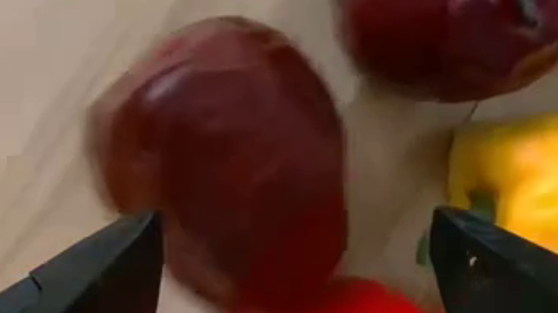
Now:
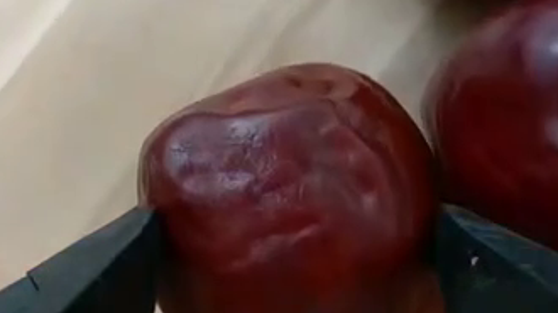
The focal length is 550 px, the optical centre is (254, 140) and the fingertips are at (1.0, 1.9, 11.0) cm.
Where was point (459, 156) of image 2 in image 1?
[352, 2]
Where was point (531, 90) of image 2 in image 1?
out of view
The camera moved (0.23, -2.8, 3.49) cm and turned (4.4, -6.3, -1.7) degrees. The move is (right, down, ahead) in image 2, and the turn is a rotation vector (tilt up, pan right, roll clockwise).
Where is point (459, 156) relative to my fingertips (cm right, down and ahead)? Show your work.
In image 1: (352, 2)
Lens distortion: small
With the camera's turn undone = (352, 2) rotated by (-4.4, 6.3, 1.7) degrees = (417, 47)
Shift in y = 47 - 156 = -109 px
Pixels from centre = 47 - 140 = -93 px
Depth = (focal length * move down - pixels from centre * move ahead) / shift = (550 * (-2.8) - (-93) * 3.49) / (-109) = (-1540 - (-324.57)) / (-109) = -1215.43 / (-109) = 11.2 cm
Right of the camera = (x - centre x) * depth / focal length = (459 - 254) * 11.2 / 550 = 4.2 cm
Down from the camera = (y - centre y) * depth / focal length = (156 - 140) * 11.2 / 550 = 0.3 cm
From the fingertips = (right, down, depth) - fingertips = (4.2, 0.3, 11.2) - (1.0, 1.9, 11.0) = (3.2, -1.6, 0.2) cm
Is that point where the fingertips would close? maybe
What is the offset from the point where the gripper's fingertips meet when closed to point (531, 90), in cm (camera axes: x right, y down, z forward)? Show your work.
In image 1: out of view, so can't triangulate
Estimated depth ≈ 10.3 cm
Right of the camera = (x - centre x) * depth / focal length = (531 - 254) * 10.3 / 550 = 5.2 cm
Down from the camera = (y - centre y) * depth / focal length = (90 - 140) * 10.3 / 550 = -0.9 cm
From the fingertips = (right, down, depth) - fingertips = (5.2, -0.9, 10.3) - (1.0, 1.9, 11.0) = (4.2, -2.8, -0.7) cm
Is that point where the fingertips would close? no
